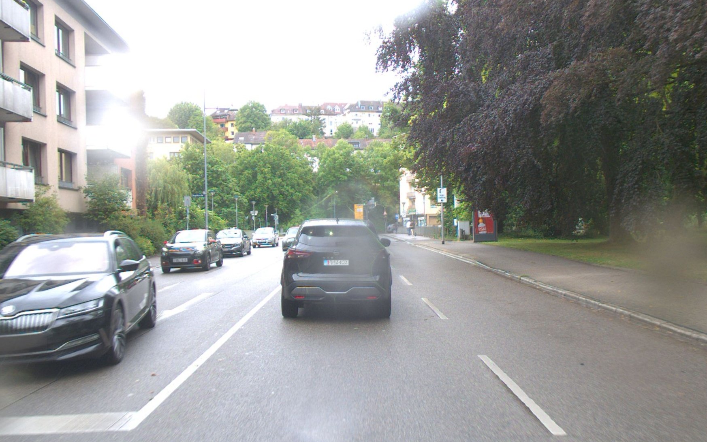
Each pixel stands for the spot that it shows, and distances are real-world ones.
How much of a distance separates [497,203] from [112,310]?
29885mm

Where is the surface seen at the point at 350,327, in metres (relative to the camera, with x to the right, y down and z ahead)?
(-0.05, 1.54, 9.92)

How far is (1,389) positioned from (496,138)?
17.2 metres

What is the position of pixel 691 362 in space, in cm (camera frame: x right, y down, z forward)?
(393, 157, 754)

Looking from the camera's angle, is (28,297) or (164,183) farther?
(164,183)

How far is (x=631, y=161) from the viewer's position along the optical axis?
66.9ft

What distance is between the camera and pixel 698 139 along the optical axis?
19108 mm

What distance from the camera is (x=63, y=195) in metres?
28.9

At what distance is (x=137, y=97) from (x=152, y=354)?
36.8 meters

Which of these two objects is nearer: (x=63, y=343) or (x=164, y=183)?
(x=63, y=343)

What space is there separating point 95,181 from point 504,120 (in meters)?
19.4

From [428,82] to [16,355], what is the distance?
2637 centimetres

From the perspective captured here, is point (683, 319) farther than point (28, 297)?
Yes

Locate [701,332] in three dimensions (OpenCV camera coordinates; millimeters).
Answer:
(4878, 1494, 9106)

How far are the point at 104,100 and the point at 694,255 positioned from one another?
94.2 feet

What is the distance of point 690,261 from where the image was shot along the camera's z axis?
18012 mm

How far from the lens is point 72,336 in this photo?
708 centimetres

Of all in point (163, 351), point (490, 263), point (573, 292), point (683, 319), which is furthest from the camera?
point (490, 263)

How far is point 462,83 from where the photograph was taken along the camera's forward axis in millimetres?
24983

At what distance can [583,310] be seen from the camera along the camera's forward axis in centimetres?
1199

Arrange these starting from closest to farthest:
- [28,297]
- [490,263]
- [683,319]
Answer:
[28,297]
[683,319]
[490,263]

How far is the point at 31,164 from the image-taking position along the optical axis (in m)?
26.5

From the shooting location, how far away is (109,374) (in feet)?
23.0
